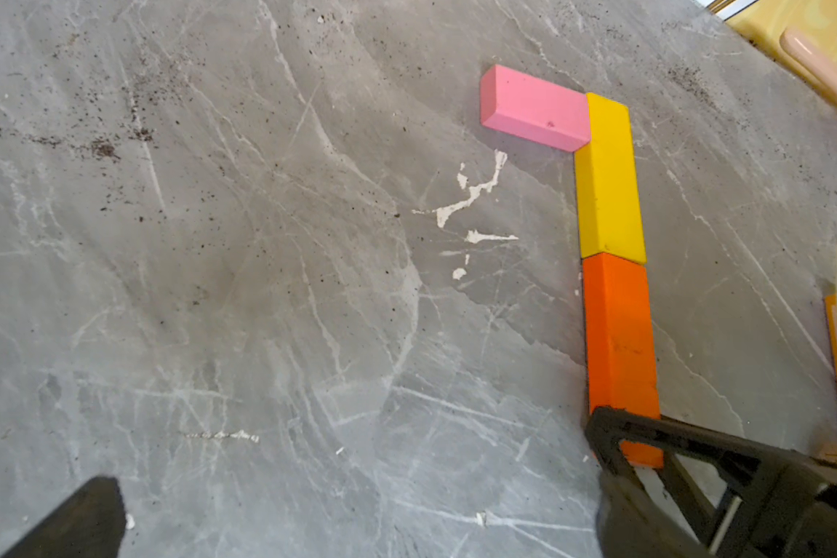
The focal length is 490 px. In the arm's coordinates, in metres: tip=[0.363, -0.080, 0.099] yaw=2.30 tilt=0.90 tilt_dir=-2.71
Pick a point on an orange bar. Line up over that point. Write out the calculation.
Orange bar: pixel (619, 338)
Where the gripper would land: (262, 473)
Gap right in the picture: about 0.161 m
Gap up in the picture: about 0.052 m
Picture right, in the arm's axes = (cos(yaw), sin(yaw)) = (cos(2.30), sin(2.30)) = (-0.666, 0.746)
Picture up, in the arm's axes = (-sin(yaw), cos(yaw)) = (-0.746, -0.666)
Move = gap right * picture right + gap up * picture up = 0.161 * (-0.666, 0.746) + 0.052 * (-0.746, -0.666) = (-0.146, 0.085) m
Goal = tip + move = (0.363, -0.080) + (-0.146, 0.085) = (0.217, 0.005) m
Distance to move = sqrt((-0.146)^2 + 0.085^2) = 0.169 m
Already lined up (within 0.02 m)? 0.169 >= 0.02, so no
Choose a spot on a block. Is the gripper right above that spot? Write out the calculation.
Block: pixel (532, 108)
Where the gripper would land: (262, 473)
Gap right in the picture: about 0.128 m
Gap up in the picture: about 0.162 m
Picture right, in the arm's axes = (cos(yaw), sin(yaw)) = (cos(2.30), sin(2.30)) = (-0.666, 0.746)
Picture up, in the arm's axes = (-sin(yaw), cos(yaw)) = (-0.746, -0.666)
Move = gap right * picture right + gap up * picture up = 0.128 * (-0.666, 0.746) + 0.162 * (-0.746, -0.666) = (-0.206, -0.012) m
Goal = tip + move = (0.363, -0.080) + (-0.206, -0.012) = (0.157, -0.092) m
Distance to move = sqrt((-0.206)^2 + (-0.012)^2) = 0.206 m
Lined up (within 0.02 m)? 0.206 >= 0.02, so no
